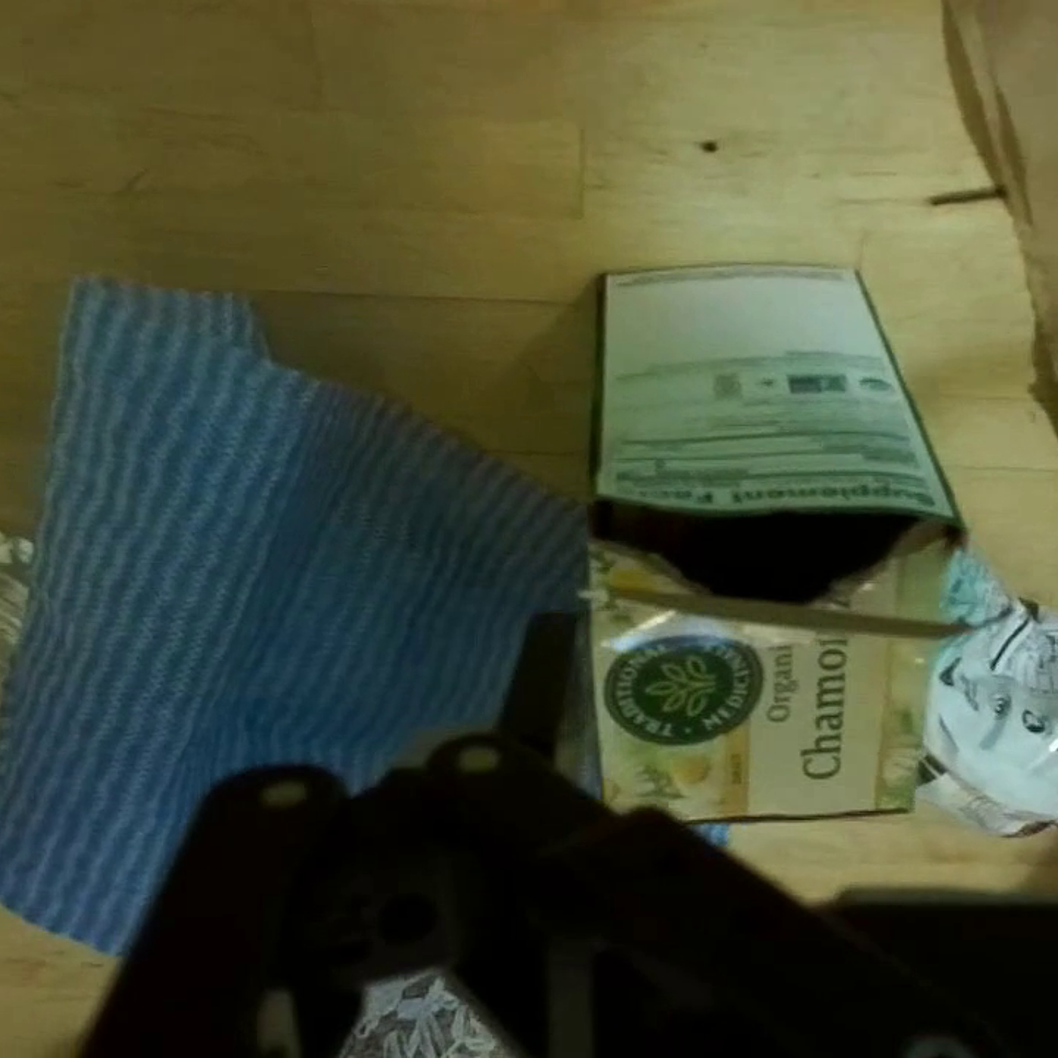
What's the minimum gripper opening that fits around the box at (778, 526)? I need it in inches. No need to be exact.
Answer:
3 inches
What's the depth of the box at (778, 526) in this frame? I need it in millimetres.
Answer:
Estimated at 192 millimetres.
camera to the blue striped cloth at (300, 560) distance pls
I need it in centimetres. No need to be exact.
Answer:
Maybe 30 centimetres.
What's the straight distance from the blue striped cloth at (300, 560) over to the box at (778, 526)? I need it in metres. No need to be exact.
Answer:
roughly 0.16 metres
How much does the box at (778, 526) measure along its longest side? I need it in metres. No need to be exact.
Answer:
I'd put the box at (778, 526) at 0.13 metres.
